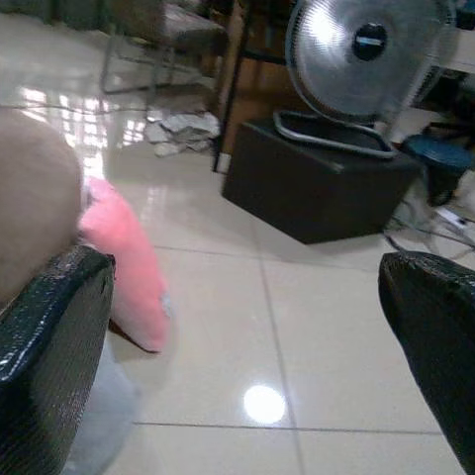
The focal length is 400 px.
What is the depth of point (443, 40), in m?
1.060
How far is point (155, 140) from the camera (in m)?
1.577
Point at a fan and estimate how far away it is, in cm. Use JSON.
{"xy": [359, 54], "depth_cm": 106.7}
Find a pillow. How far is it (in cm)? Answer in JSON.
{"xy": [111, 228], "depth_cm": 76.1}
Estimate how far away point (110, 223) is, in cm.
76.7
